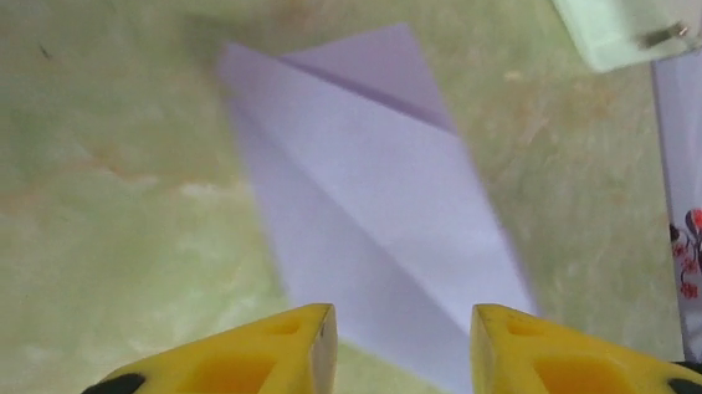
Compute the lateral displacement of the paper at 418,223 from the center of the fingertips. (Unit: centimeters) Format: JSON Positive means right.
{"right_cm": 0.5}

Along the approach direction, how far is the paper at 418,223 past the fingertips? (Unit: centimeters) Format: JSON
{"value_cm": 8.6}

